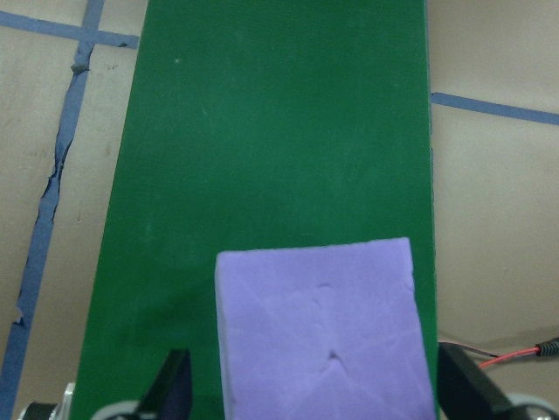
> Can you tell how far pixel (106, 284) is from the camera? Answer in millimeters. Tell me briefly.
Pixel (106, 284) appears at a camera distance of 165 mm.
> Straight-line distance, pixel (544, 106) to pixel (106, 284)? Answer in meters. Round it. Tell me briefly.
Pixel (544, 106) and pixel (106, 284) are 0.34 m apart.
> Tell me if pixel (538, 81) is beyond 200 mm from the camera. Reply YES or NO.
YES
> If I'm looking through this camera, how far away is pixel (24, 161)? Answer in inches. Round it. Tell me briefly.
The range from the camera to pixel (24, 161) is 10 in.
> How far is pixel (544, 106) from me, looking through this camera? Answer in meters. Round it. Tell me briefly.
From the viewpoint of this photo, pixel (544, 106) is 0.32 m away.
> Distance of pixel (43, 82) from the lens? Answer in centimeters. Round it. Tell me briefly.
The depth of pixel (43, 82) is 26 cm.
